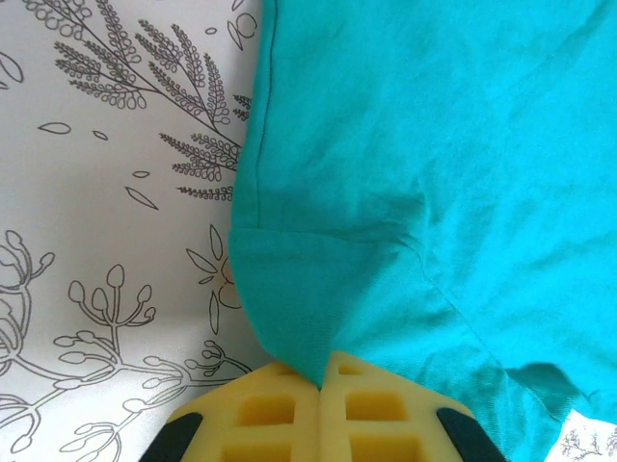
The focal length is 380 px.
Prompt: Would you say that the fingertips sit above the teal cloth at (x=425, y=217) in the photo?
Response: no

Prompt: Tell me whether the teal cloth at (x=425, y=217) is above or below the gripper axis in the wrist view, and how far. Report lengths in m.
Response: up: 0.019

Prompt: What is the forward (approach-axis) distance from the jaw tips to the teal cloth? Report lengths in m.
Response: 0.052

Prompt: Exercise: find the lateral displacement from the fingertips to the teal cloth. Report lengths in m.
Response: right: 0.038

